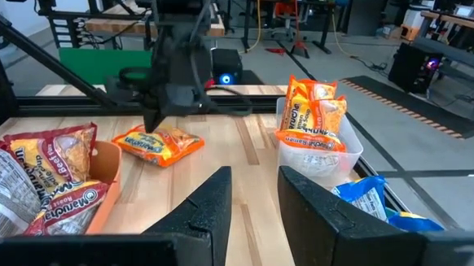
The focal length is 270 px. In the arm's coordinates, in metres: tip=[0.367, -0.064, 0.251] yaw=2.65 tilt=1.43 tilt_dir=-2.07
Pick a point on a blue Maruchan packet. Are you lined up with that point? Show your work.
Blue Maruchan packet: at (361, 192)
Spot straight below the gripper: below the picture
Offset right in the picture ≈ 0.137 m
Offset up in the picture ≈ 0.137 m
Picture right, in the arm's axes = (cos(yaw), sin(yaw)) = (cos(2.65), sin(2.65)) = (-0.882, 0.472)
Picture up, in the arm's axes = (-sin(yaw), cos(yaw)) = (-0.472, -0.882)
Move = offset right * picture right + offset up * picture up = 0.137 * (-0.882, 0.472) + 0.137 * (-0.472, -0.882) = (-0.185, -0.056) m
Goal = tip + move = (0.367, -0.064) + (-0.185, -0.056) = (0.182, -0.120) m
Distance to move = sqrt((-0.185)^2 + (-0.056)^2) = 0.193 m
Lined up (within 0.02 m)? 0.193 >= 0.02, so no
